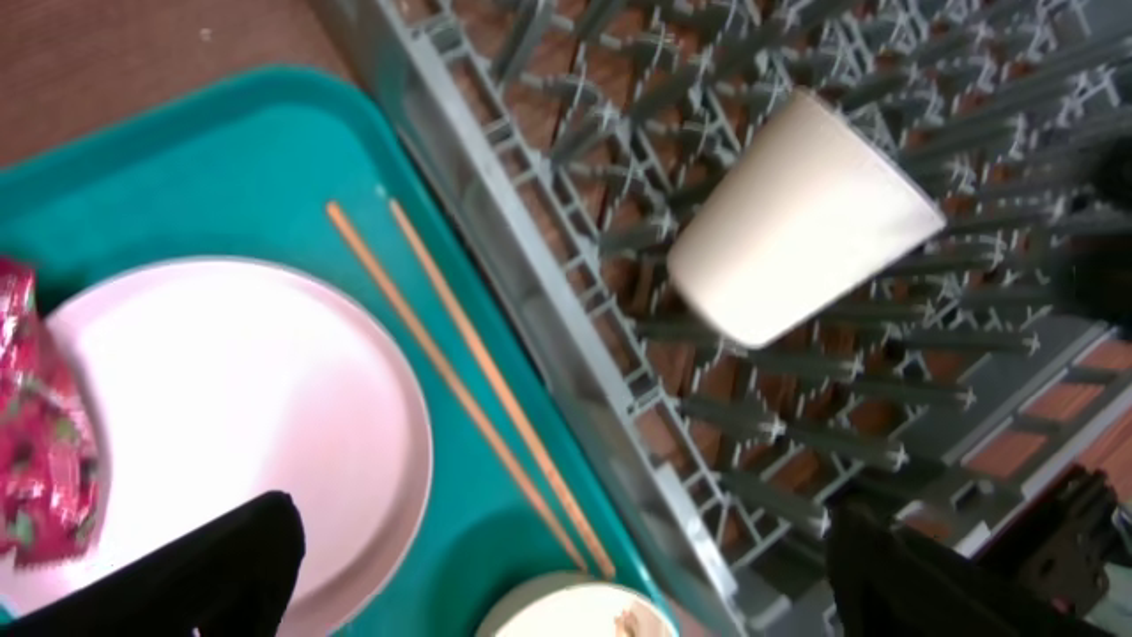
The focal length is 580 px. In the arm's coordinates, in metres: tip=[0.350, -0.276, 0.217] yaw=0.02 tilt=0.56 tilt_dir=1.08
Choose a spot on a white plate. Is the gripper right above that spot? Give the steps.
White plate: pixel (232, 425)
Spot straight below the gripper: (445, 393)
Offset right in the image ~ -0.100 m
Offset up in the image ~ -0.013 m
Image right, in the arm's axes = (cos(yaw), sin(yaw)) = (cos(0.02), sin(0.02)) = (1.000, 0.020)
Image up, in the arm's axes = (-sin(yaw), cos(yaw)) = (-0.020, 1.000)
Move = offset right * image right + offset up * image up = -0.100 * (1.000, 0.020) + (-0.013) * (-0.020, 1.000) = (-0.100, -0.015) m
Goal = tip + move = (0.350, -0.276) + (-0.100, -0.015) = (0.250, -0.291) m
Distance to move = sqrt((-0.100)**2 + (-0.015)**2) = 0.101 m
Lined up (within 0.02 m)? 0.101 >= 0.02, so no
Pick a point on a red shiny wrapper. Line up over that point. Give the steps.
Red shiny wrapper: pixel (39, 434)
Spot straight below the gripper: (445, 393)
Offset right in the image ~ -0.160 m
Offset up in the image ~ -0.010 m
Image right, in the arm's axes = (cos(yaw), sin(yaw)) = (cos(0.02), sin(0.02)) = (1.000, 0.020)
Image up, in the arm's axes = (-sin(yaw), cos(yaw)) = (-0.020, 1.000)
Move = offset right * image right + offset up * image up = -0.160 * (1.000, 0.020) + (-0.010) * (-0.020, 1.000) = (-0.160, -0.013) m
Goal = tip + move = (0.350, -0.276) + (-0.160, -0.013) = (0.190, -0.289) m
Distance to move = sqrt((-0.160)**2 + (-0.013)**2) = 0.161 m
Lined up already (within 0.02 m)? 0.161 >= 0.02, so no
